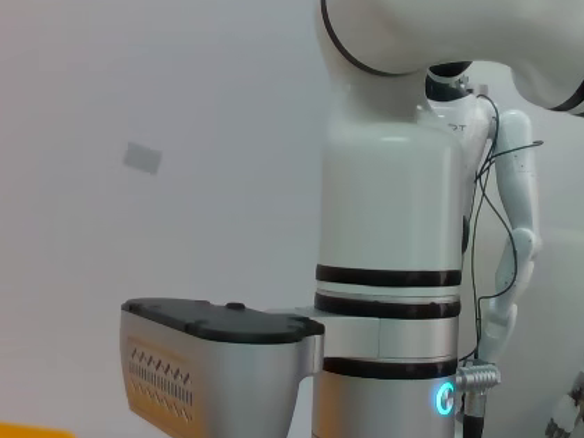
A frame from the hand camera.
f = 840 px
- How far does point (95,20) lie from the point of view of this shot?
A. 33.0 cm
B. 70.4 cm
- B. 70.4 cm
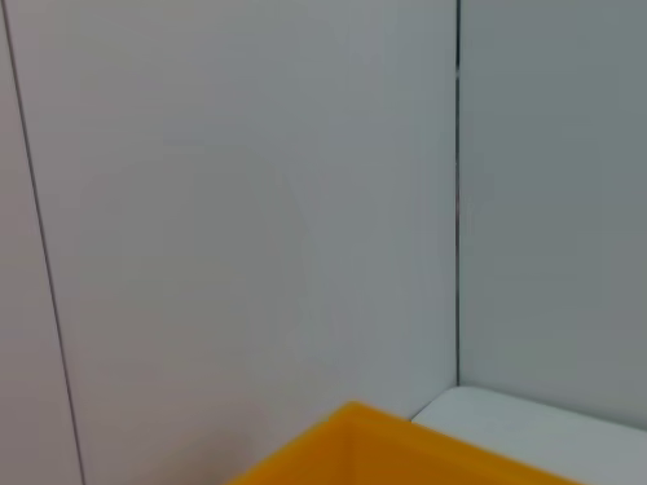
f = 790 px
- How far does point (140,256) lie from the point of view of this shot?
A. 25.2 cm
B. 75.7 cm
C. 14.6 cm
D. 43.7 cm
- D. 43.7 cm
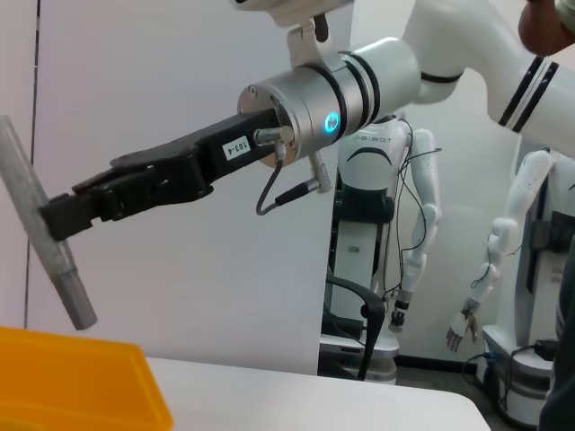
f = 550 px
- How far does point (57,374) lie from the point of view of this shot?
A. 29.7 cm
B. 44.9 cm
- B. 44.9 cm
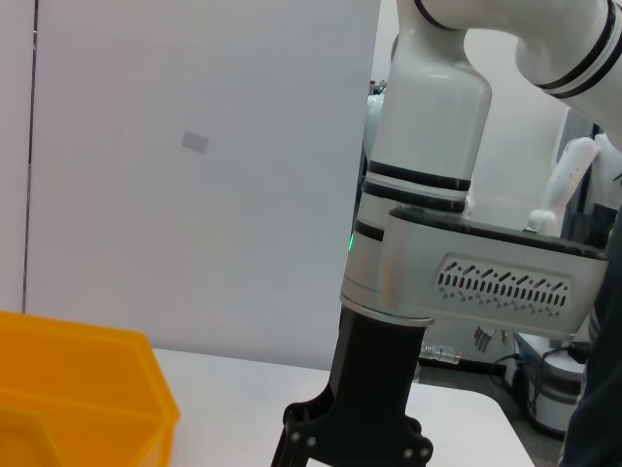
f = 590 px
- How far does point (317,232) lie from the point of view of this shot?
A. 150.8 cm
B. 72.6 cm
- B. 72.6 cm
